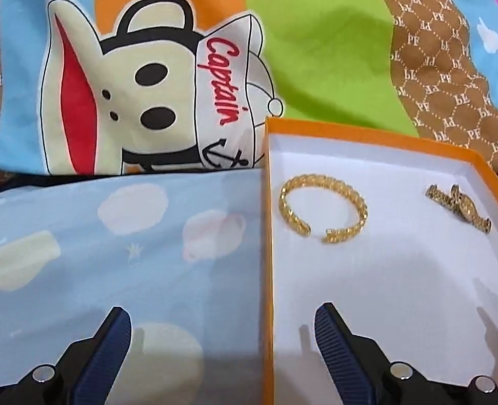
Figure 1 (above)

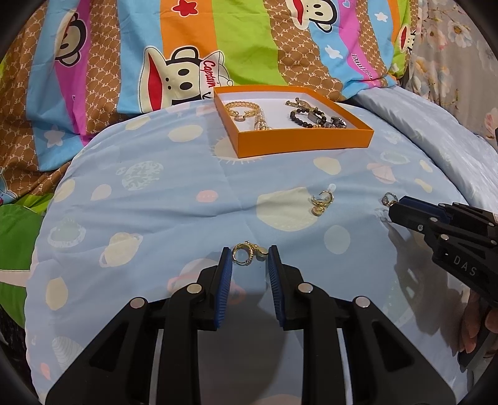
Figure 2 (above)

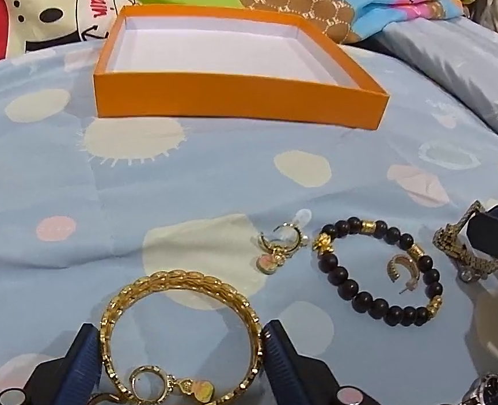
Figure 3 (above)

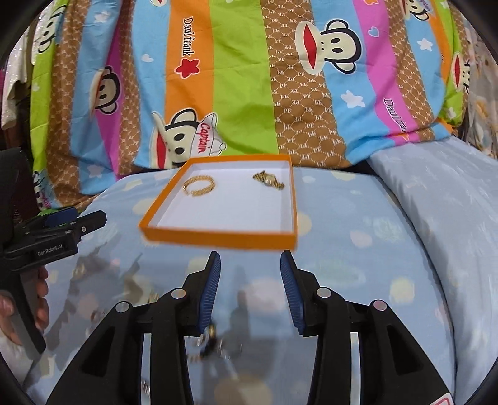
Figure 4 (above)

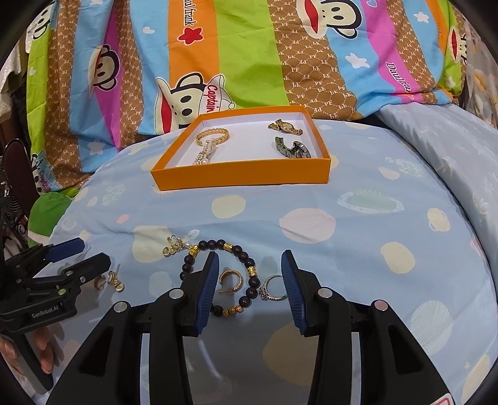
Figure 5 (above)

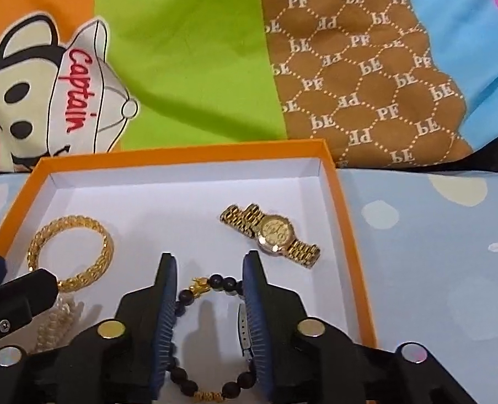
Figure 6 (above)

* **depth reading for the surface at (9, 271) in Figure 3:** 12.4 cm
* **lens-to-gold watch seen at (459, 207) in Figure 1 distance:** 20.8 cm
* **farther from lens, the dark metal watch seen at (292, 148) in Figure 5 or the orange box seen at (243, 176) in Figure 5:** the dark metal watch
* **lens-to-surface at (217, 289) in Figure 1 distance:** 15.7 cm
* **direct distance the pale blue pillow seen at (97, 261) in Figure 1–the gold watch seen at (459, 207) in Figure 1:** 25.7 cm
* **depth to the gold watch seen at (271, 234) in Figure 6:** 19.1 cm
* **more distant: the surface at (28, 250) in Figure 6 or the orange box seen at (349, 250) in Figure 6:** the surface at (28, 250) in Figure 6
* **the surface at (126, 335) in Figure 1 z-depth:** 10.1 cm
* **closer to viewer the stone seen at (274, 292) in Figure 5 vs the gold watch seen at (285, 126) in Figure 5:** the stone
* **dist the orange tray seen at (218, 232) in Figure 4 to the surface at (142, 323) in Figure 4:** 15.5 cm
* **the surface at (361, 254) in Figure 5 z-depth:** 13.1 cm
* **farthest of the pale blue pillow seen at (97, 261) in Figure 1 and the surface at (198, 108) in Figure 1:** the surface at (198, 108) in Figure 1
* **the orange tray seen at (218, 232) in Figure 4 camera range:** 21.3 cm
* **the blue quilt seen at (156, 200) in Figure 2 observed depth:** 16.4 cm
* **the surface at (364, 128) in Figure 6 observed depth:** 24.3 cm
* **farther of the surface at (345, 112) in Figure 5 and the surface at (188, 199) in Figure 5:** the surface at (345, 112) in Figure 5
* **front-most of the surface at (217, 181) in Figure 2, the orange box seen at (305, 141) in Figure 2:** the surface at (217, 181) in Figure 2
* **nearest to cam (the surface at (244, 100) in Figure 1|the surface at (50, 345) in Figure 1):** the surface at (50, 345) in Figure 1
